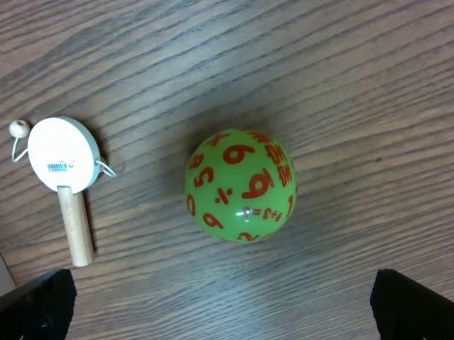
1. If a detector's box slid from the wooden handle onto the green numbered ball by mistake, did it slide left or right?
right
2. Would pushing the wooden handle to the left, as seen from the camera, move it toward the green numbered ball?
no
